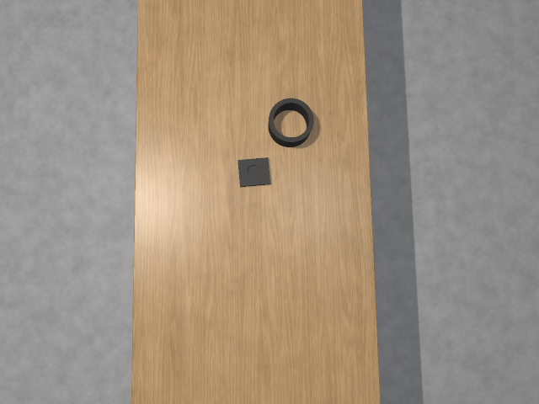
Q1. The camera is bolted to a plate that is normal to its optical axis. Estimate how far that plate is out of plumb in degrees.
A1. About 84°.

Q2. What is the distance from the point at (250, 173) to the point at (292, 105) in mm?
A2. About 175 millimetres.

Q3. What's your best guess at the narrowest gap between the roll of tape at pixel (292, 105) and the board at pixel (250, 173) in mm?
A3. About 40 millimetres.

